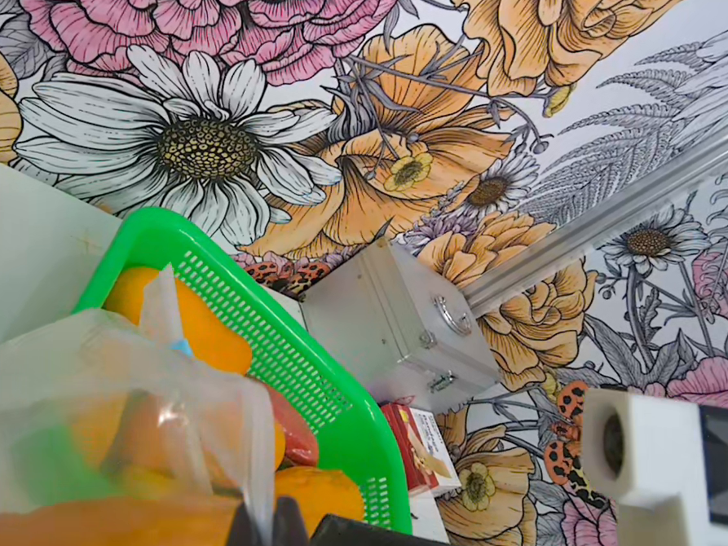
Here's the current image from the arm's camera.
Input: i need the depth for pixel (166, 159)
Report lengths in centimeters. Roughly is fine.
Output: approx. 53 cm
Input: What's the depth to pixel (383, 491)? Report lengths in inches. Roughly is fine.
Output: approx. 23 in
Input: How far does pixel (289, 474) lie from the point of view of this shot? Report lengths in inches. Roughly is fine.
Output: approx. 20 in
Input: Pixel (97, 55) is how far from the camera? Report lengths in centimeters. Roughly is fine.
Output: approx. 42 cm
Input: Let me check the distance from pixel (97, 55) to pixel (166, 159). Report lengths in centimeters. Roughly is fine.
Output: approx. 13 cm
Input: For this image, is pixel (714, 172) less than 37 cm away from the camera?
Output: no
